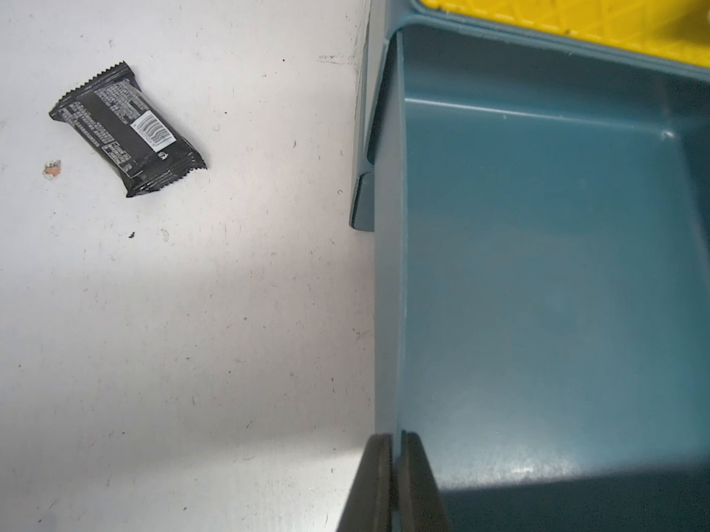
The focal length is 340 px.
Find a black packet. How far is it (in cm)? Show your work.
Position in the image: (106, 108)
Opposite edges: (84, 84), (165, 185)
Size in the image = sqrt((165 - 84)^2 + (185 - 84)^2) = 129 px
Physical size: about 8.3 cm
Depth = focal length * physical size / size in the image = 340 * 8.3 / 129 = 21.9 cm
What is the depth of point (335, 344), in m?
0.213
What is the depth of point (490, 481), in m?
0.143
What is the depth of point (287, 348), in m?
0.207
